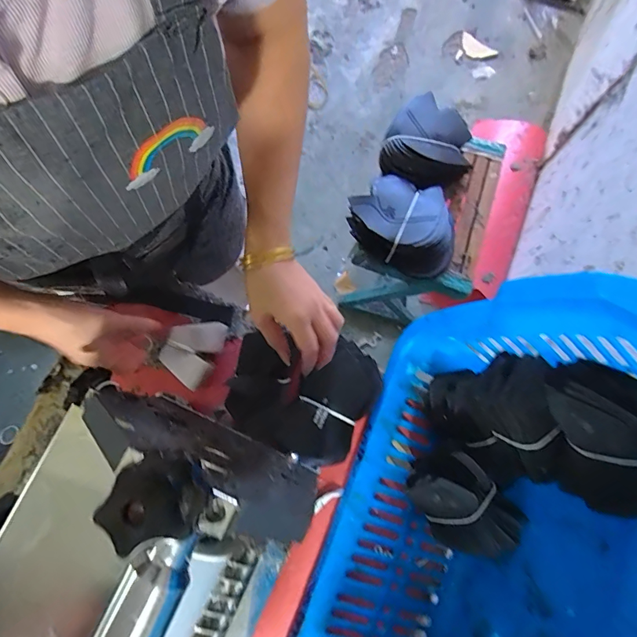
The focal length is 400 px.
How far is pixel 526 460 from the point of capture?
0.413 meters

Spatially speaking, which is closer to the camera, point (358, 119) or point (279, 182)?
point (279, 182)

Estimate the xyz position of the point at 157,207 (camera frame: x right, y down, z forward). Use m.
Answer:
(-0.122, -0.085, 0.306)

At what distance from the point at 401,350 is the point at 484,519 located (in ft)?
0.658

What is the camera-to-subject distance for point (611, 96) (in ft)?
3.129

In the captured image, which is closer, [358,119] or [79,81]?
[79,81]

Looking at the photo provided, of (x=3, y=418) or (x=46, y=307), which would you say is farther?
(x=3, y=418)

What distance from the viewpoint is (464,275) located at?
78.4 centimetres

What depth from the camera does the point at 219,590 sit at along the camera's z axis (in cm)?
32.5

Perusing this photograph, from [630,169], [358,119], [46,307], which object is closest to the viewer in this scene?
[46,307]

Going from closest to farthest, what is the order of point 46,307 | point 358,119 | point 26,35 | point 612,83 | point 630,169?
1. point 26,35
2. point 46,307
3. point 630,169
4. point 612,83
5. point 358,119

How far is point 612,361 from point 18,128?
0.444 metres

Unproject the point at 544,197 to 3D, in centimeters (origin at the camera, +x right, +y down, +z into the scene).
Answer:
(66.0, -35.3, 118.0)

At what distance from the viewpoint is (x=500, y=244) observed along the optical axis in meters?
1.171

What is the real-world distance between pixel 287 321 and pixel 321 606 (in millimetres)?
316

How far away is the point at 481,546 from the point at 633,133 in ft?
2.737

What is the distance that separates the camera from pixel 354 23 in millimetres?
1547

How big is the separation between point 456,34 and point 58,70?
171.0cm

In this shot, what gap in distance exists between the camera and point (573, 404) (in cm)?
34.8

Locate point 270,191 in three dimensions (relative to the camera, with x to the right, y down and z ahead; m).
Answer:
(-0.044, -0.117, 0.375)

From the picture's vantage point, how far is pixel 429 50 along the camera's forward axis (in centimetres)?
149.1

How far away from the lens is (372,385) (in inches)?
19.30

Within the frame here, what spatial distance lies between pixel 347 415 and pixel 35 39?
0.415m
